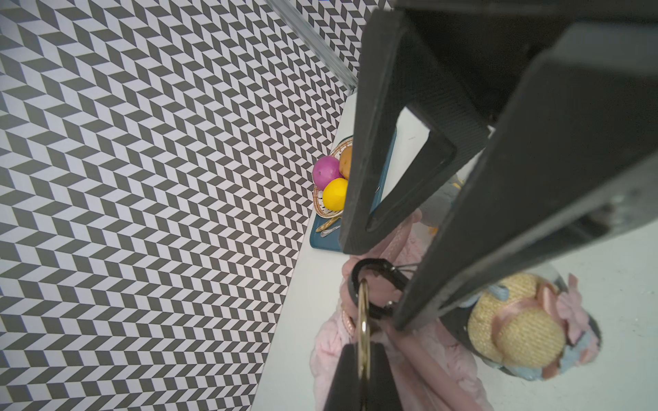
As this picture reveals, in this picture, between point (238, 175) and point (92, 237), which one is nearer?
point (92, 237)

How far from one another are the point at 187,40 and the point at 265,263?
1.628ft

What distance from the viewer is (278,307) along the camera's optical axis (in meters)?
0.639

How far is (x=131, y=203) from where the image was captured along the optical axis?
0.437 metres

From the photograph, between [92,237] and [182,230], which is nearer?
[92,237]

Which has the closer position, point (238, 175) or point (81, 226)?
point (81, 226)

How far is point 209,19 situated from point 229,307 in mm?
616

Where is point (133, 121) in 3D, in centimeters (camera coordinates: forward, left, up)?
(43.0, 38.6, 16.2)

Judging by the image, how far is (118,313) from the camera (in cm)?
43.6

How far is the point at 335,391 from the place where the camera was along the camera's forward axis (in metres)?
0.064

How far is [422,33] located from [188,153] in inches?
21.73

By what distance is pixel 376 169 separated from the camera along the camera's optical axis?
0.289ft

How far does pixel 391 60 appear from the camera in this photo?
6.8cm

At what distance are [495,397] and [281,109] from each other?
669mm

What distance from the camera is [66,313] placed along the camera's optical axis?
0.393 meters

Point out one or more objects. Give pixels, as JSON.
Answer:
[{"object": "decoration", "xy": [516, 331]}]

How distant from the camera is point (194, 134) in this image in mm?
496

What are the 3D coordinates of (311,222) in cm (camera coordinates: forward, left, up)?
(67.0, 8.3, -2.5)
